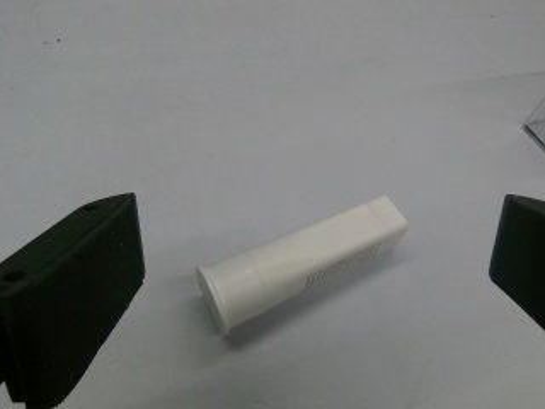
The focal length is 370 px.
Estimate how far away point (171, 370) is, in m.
0.136
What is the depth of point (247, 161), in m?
0.198
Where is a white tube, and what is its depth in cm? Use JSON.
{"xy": [254, 280], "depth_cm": 13.6}
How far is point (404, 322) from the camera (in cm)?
15.7
